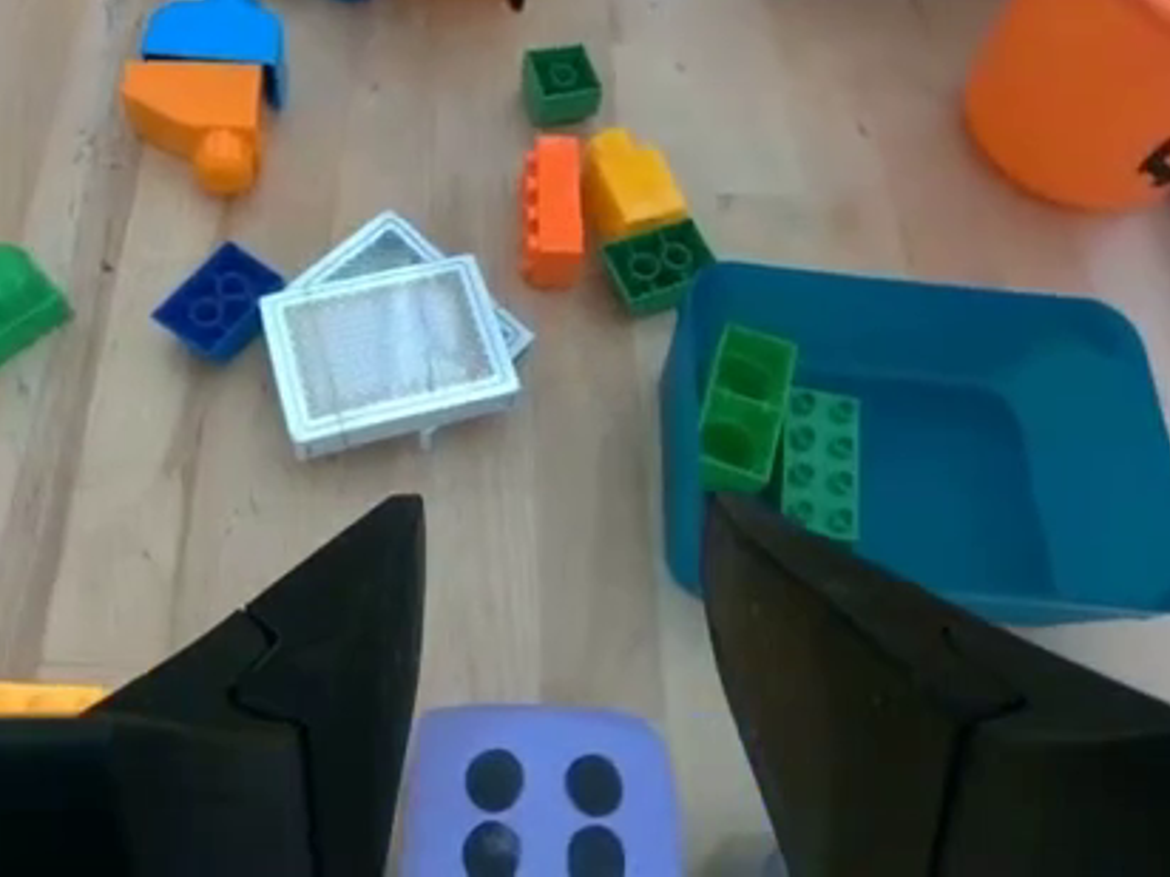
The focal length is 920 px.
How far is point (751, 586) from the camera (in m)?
0.089
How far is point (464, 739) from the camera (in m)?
0.266
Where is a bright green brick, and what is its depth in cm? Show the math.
Position in the image: (822, 483)
Edges: (785, 465), (859, 465)
Size in the image = 859 - 785 = 74 px
Actual size ~ 3.2 cm
Distance = focal length * actual size / size in the image = 920 * 3.2 / 74 = 39.8 cm
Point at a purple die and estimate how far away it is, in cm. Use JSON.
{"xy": [538, 779], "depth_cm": 26.0}
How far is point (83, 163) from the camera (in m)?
0.433
